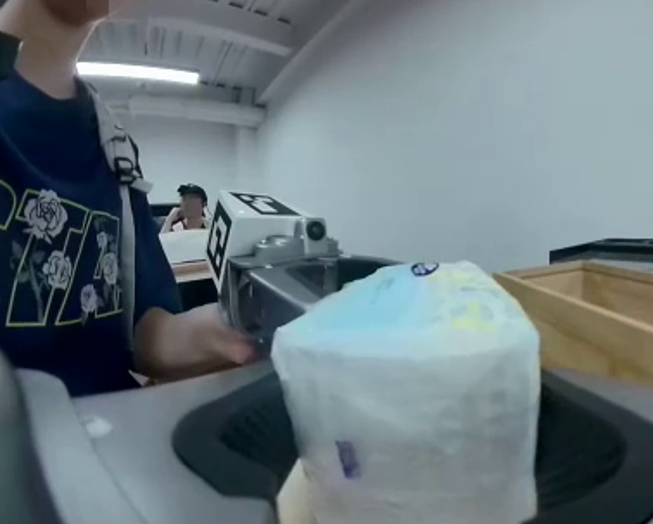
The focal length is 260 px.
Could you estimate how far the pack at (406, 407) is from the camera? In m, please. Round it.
Its depth is about 0.06 metres.
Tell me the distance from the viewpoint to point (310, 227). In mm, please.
Looks like 240 millimetres.
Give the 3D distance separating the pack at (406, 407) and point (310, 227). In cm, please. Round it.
They're about 20 centimetres apart.
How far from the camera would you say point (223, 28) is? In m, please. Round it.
Maybe 2.03 metres.
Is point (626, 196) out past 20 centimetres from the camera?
Yes.
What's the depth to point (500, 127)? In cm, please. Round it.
Depth: 86 centimetres.
